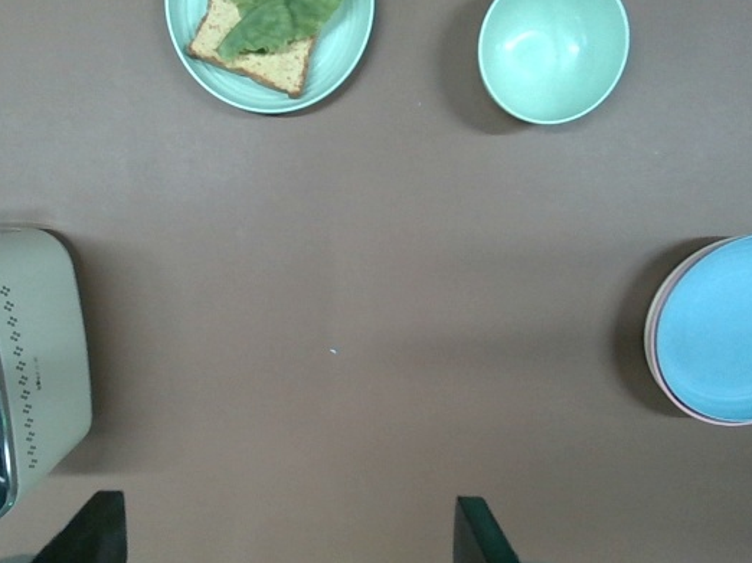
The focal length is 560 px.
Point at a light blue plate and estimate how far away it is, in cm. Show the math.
Pixel: (716, 327)
Edge pixels: (715, 245), (715, 421)
Size in pixels = 421 − 245 = 176 px
Real size ≈ 18.3 cm
Distance from the camera = focal length × real size ÷ size in pixels = 560 × 18.3 ÷ 176 = 58.2 cm
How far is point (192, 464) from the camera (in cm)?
64.9
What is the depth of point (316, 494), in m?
0.653
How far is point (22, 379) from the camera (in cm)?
48.3
